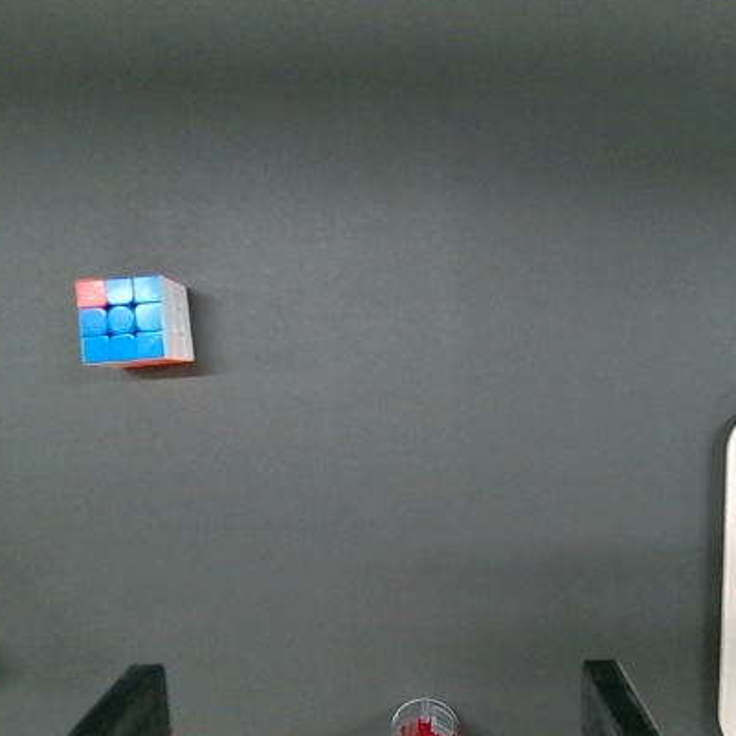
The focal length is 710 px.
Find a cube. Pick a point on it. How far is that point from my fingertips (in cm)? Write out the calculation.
Where the fingertips would meet: pixel (369, 665), depth ≈ 16.3 cm
Cube: pixel (133, 318), depth ≈ 46.5 cm
Ahead = object depth − fingertip depth = 46.5 − 16.3 = 30.2 cm
Right of the fingertips ≈ -17.7 cm
Down from the fingertips ≈ -13.0 cm
Straight-line distance = √(ahead² + right² + down²) = √(30.2² + (-17.7)² + (-13.0)²) = 37.3 cm
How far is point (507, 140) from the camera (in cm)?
51.0
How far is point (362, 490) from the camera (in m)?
0.527
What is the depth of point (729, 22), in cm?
50.4
